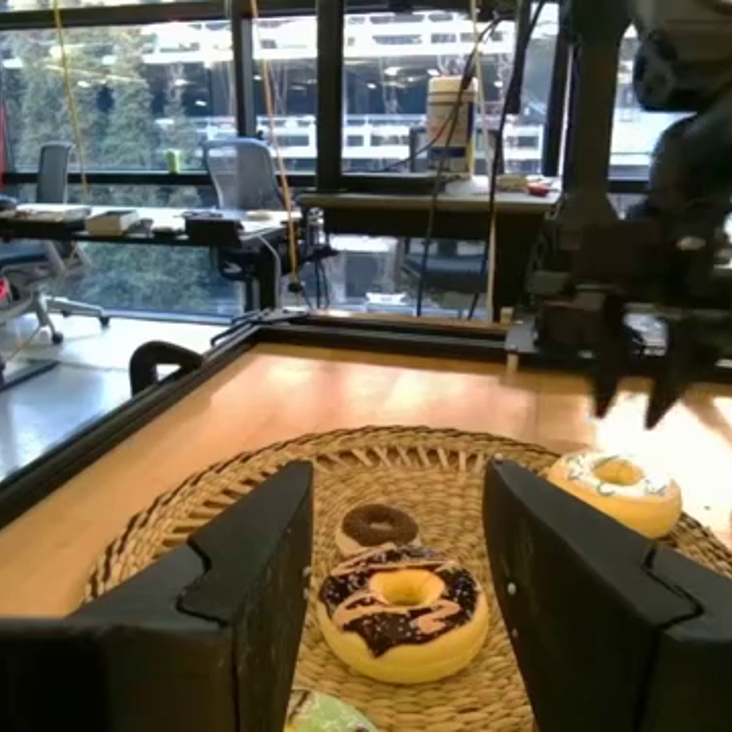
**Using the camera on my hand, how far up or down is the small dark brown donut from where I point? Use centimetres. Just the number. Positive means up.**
-19.0

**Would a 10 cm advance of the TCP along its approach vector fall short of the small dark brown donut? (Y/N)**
Y

